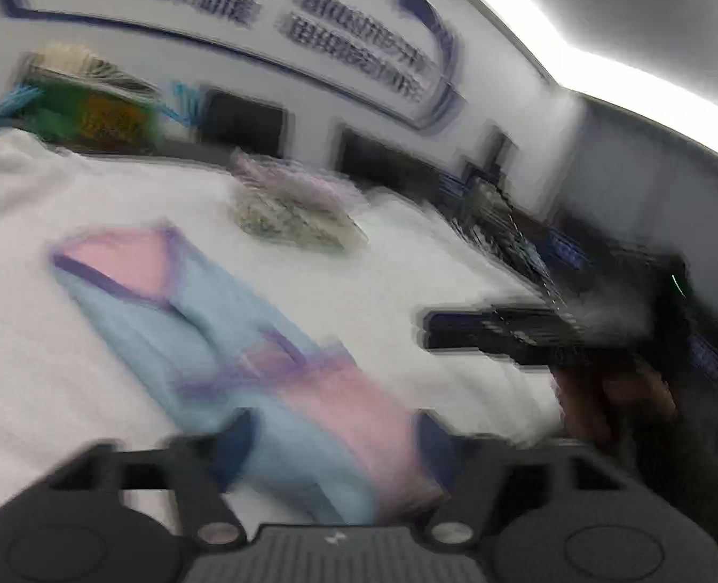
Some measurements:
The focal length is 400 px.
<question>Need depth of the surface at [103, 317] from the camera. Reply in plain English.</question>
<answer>The distance between the lens and the surface at [103, 317] is 0.239 m.</answer>
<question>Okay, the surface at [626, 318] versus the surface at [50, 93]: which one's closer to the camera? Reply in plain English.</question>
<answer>From the camera's viewpoint, the closer of the surface at [626, 318] and the surface at [50, 93] is the surface at [626, 318].</answer>
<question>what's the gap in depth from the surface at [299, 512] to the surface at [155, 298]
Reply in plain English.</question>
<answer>From the camera, the surface at [155, 298] is more distant than the surface at [299, 512] by 0.111 m.</answer>
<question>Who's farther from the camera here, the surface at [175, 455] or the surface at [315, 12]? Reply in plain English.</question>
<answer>In this photo, of the surface at [175, 455] and the surface at [315, 12], the more distant one is the surface at [315, 12].</answer>
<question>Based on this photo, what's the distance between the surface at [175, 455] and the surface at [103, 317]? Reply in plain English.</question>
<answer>The segment joining the surface at [175, 455] and the surface at [103, 317] has a length of 0.207 m.</answer>
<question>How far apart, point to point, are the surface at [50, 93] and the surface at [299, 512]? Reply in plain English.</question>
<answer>From the surface at [50, 93] to the surface at [299, 512] it is 0.797 m.</answer>
